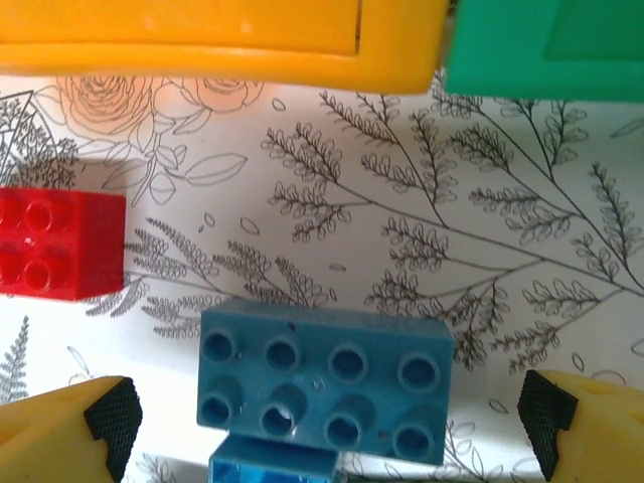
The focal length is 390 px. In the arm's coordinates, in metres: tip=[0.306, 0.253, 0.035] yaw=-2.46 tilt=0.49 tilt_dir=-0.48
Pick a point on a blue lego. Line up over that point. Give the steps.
Blue lego: at (316, 377)
Where the gripper would land: (331, 388)
Offset right in the picture ≈ -0.004 m
Offset up in the picture ≈ 0.003 m
Picture right, in the arm's axes = (cos(yaw), sin(yaw)) = (cos(-2.46), sin(-2.46)) = (-0.777, -0.630)
Picture up, in the arm's axes = (-sin(yaw), cos(yaw)) = (0.630, -0.777)
Move = offset right * picture right + offset up * picture up = -0.004 * (-0.777, -0.630) + 0.003 * (0.630, -0.777) = (0.005, 0.000) m
Target = tip + move = (0.306, 0.253) + (0.005, 0.000) = (0.311, 0.253) m
Length of the move = sqrt(0.005^2 + 0.000^2) = 0.005 m
Already lined up (within 0.02 m)? 0.005 < 0.02, so yes
